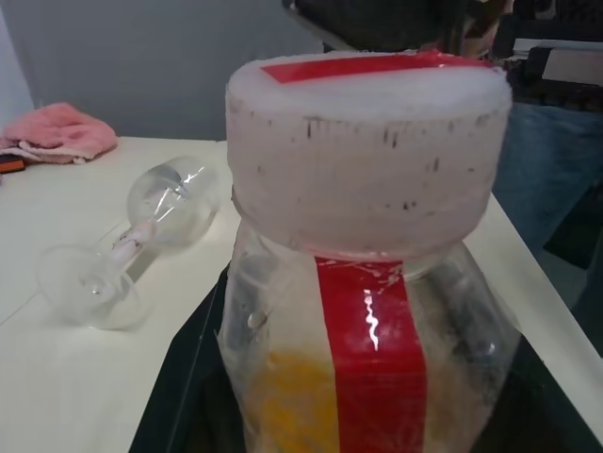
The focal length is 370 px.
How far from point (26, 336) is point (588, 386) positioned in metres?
0.366

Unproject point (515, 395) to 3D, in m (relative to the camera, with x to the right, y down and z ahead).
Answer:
(0.037, 0.028, 0.063)

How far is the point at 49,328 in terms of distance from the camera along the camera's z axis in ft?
0.836

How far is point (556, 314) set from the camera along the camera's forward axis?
281 mm

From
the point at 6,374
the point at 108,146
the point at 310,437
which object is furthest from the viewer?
the point at 108,146

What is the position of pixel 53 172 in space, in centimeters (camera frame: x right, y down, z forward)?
(-34.7, -8.3, 51.2)

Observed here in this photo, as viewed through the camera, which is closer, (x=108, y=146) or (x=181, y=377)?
(x=181, y=377)

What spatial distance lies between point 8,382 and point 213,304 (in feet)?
0.753

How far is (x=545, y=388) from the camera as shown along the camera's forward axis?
0.200ft

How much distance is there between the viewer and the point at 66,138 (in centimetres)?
54.3

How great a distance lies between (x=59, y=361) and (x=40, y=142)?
0.427m

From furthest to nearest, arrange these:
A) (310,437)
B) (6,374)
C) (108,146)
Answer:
(108,146) → (6,374) → (310,437)

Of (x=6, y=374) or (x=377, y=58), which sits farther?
(x=6, y=374)

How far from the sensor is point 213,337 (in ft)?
0.216

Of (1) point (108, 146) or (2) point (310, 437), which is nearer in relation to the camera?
(2) point (310, 437)

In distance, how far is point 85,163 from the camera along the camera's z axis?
1.765ft

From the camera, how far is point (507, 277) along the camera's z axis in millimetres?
322

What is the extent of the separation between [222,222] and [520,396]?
346 millimetres

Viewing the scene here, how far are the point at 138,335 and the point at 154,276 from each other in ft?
0.219

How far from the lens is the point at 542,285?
0.313 m

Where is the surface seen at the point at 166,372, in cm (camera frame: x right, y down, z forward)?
(-2.3, 2.4, 6.2)

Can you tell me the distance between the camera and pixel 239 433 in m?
0.065

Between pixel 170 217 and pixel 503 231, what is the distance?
40.6cm
